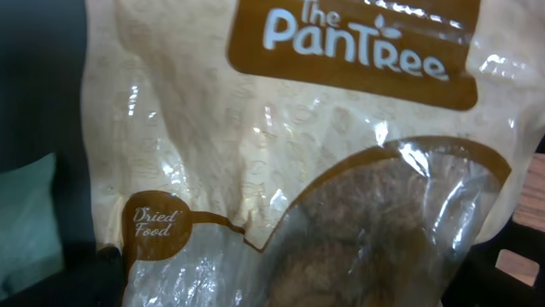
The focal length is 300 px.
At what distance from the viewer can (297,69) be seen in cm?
9.2

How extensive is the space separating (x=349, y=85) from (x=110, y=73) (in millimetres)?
72

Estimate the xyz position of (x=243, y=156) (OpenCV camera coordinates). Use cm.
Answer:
(-0.8, 0.1, 8.6)

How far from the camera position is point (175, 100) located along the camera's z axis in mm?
89

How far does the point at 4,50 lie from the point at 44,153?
3.0cm

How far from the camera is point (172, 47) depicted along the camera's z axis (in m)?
0.09

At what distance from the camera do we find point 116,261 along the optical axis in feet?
0.28

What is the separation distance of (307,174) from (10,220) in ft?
0.28

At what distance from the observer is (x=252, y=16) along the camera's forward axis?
90 mm

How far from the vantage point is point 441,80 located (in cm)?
9.6

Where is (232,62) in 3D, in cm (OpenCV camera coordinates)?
(-1.2, -2.7, 9.0)

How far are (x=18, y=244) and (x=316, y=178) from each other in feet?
0.28

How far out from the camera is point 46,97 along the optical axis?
0.296 feet

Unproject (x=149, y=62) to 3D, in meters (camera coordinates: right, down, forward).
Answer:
(-0.037, -0.027, 0.091)

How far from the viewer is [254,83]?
90mm

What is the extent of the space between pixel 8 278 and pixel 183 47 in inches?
3.12

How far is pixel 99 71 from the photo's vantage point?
91 millimetres

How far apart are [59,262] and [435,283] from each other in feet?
0.35
